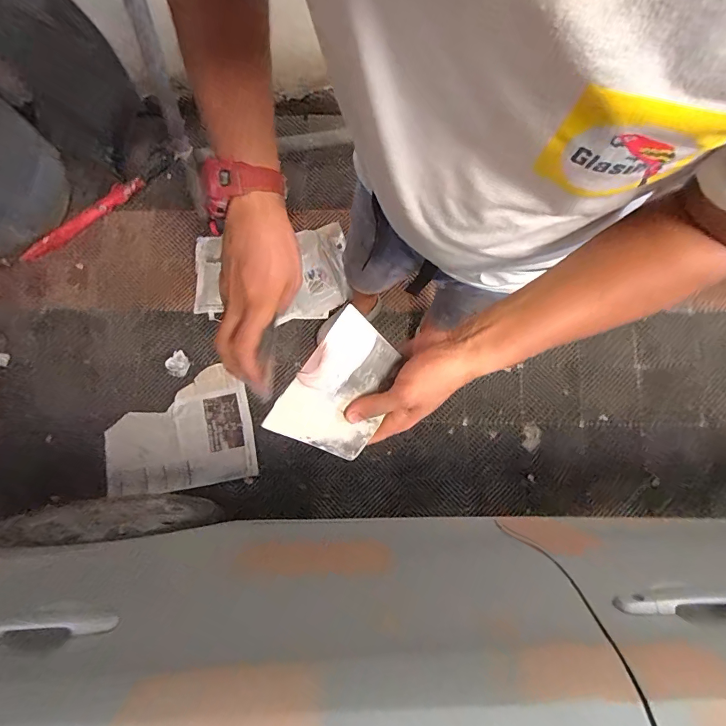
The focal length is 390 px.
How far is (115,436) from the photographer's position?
139.2cm

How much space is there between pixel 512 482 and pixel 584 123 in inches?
50.14

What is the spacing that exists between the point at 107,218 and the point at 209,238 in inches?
16.38

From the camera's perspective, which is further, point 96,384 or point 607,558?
point 96,384

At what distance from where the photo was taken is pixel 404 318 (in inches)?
56.06

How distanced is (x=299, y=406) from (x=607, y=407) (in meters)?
1.341

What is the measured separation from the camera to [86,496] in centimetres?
131.8

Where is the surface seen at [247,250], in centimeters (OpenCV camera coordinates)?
(-10.6, -10.3, 36.2)

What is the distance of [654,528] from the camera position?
1267 millimetres

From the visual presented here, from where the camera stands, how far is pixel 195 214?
1484 mm

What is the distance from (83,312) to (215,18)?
147.7 centimetres

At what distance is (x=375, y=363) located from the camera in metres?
0.386

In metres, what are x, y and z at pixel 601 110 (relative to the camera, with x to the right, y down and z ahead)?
(0.125, -0.132, 0.205)

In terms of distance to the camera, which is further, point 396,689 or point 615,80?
point 396,689

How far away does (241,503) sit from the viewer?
131.5 cm

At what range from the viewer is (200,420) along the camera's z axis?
1.420m

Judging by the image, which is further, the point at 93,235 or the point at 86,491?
the point at 93,235

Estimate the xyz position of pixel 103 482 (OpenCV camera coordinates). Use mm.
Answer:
(-891, 412, 1352)

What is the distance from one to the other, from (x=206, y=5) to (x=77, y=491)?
1.480 meters

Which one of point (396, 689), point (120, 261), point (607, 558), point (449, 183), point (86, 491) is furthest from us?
point (120, 261)

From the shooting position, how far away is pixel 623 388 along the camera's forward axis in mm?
1374

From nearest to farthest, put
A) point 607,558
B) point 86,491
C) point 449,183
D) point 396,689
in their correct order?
point 449,183 → point 396,689 → point 607,558 → point 86,491

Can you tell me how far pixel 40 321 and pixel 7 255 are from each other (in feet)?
1.313
